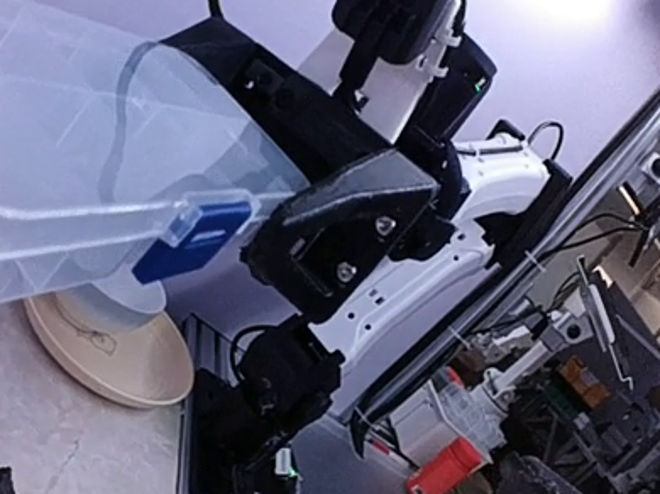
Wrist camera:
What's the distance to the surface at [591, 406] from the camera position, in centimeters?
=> 372.3 centimetres
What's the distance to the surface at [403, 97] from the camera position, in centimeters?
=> 23.5 centimetres
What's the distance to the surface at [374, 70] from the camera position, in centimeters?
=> 23.1 centimetres
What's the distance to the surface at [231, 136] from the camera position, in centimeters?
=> 15.8 centimetres
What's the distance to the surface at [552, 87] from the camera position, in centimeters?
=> 72.6 centimetres
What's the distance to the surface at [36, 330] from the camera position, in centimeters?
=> 45.4 centimetres
